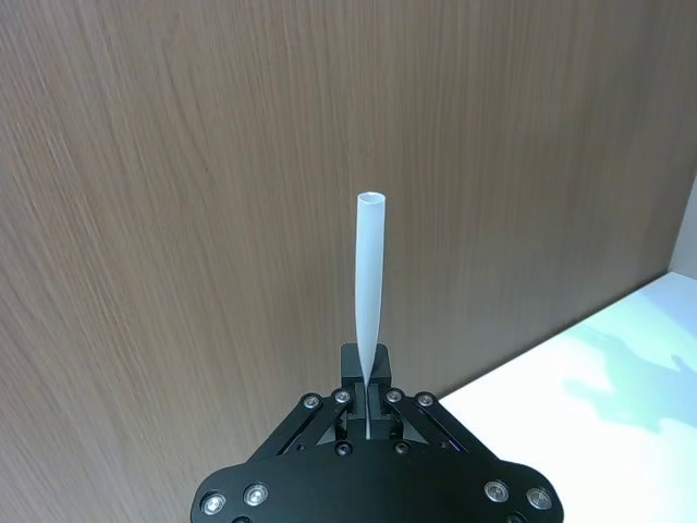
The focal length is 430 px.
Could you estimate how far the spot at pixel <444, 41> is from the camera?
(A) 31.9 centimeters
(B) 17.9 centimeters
A
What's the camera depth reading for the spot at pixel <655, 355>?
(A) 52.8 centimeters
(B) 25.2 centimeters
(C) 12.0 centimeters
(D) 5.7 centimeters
A
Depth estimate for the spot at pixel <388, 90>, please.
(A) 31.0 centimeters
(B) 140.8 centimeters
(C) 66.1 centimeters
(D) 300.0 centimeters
A
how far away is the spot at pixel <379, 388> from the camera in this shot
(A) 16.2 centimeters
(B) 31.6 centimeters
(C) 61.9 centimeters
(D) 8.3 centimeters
A
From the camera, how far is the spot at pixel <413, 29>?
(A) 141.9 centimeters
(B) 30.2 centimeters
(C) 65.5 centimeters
B
